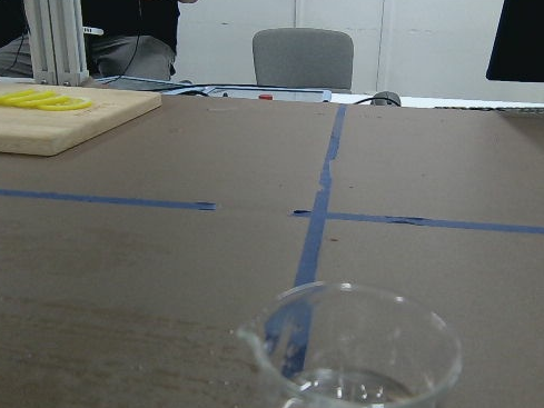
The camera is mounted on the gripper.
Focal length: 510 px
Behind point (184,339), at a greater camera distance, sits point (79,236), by 91 mm.
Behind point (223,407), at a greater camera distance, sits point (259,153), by 294 mm.
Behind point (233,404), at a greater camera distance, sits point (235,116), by 437 mm.
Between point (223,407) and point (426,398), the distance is 72 mm.
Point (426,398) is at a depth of 182 mm.
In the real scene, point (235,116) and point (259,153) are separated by 160 mm, point to point.
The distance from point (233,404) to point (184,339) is 43 mm.
